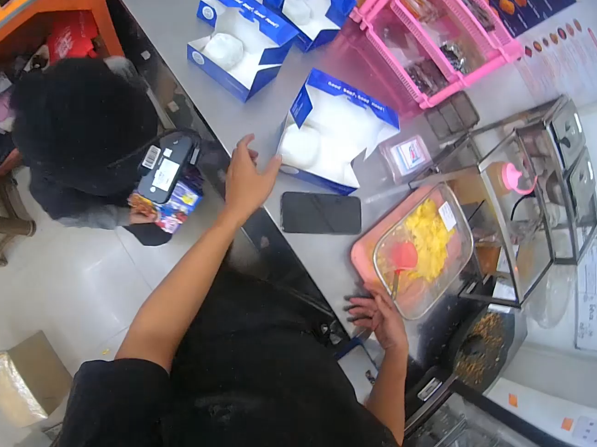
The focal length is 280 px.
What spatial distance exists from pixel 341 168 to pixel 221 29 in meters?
0.419

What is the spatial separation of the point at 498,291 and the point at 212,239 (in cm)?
74.7

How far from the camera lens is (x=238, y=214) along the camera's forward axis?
0.422 m

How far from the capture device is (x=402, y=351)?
0.513 meters

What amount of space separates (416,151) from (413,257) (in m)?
0.267

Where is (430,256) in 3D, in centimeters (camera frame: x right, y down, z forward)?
(31.0, 7.6, 60.9)

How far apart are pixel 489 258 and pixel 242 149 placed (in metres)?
0.714

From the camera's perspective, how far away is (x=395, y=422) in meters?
0.402

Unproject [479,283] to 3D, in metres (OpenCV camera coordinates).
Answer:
(0.562, 0.177, 0.723)

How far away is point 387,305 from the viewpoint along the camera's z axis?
0.551 m

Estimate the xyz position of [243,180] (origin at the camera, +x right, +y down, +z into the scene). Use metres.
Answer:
(-0.085, -0.068, 0.436)

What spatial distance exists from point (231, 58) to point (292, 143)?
0.754 ft

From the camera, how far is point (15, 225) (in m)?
0.934

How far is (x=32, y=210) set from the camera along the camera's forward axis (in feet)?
3.385

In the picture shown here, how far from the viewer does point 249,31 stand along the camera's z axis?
19.89 inches

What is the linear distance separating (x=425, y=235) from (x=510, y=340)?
57.5cm

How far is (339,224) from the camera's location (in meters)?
0.574

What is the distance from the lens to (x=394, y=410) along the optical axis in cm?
42.3
